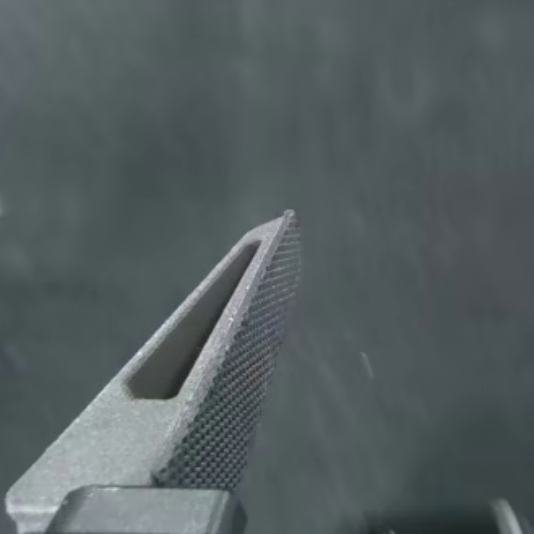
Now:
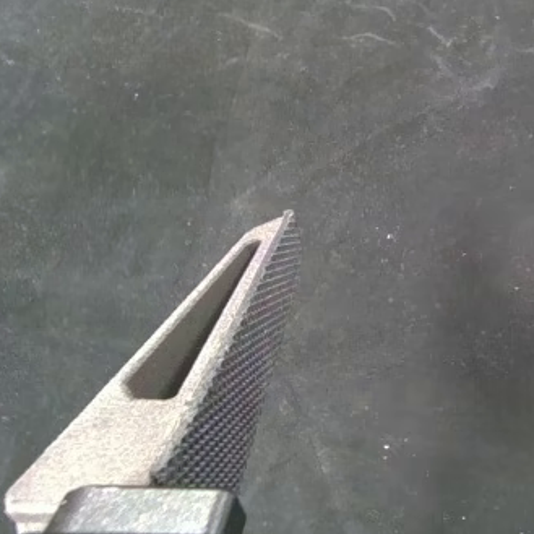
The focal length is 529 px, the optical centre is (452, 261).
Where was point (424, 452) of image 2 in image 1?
[396, 369]
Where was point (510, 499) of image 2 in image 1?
[454, 394]
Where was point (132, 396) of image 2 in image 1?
on the gripper
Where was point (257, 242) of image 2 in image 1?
on the gripper
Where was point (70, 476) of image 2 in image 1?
on the gripper
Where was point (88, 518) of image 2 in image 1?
on the gripper
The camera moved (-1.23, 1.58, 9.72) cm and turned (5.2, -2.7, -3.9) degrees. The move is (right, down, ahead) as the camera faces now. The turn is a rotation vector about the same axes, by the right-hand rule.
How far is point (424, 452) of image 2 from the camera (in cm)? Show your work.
Same point in image 1: (396, 369)
Lens distortion: small
Without the rotation = (396, 369) rotated by (-5.2, 2.7, 3.9) degrees = (411, 416)
Shift in y = 416 - 452 = -36 px
Pixels from centre = 416 - 261 = 155 px
Depth = (focal length * move down - pixels from centre * move ahead) / shift = (529 * 1.58 - 155 * 9.72) / (-36) = (835.82 - 1506.6) / (-36) = -670.78 / (-36) = 18.6 cm
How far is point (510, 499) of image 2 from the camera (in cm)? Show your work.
Same point in image 1: (454, 394)
Lens distortion: small
Without the rotation = (454, 394) rotated by (-5.2, 2.7, 3.9) degrees = (468, 447)
Shift in y = 447 - 499 = -52 px
Pixels from centre = 447 - 261 = 186 px
Depth = (focal length * move down - pixels from centre * move ahead) / shift = (529 * 1.58 - 186 * 9.72) / (-52) = (835.82 - 1807.92) / (-52) = -972.1 / (-52) = 18.7 cm
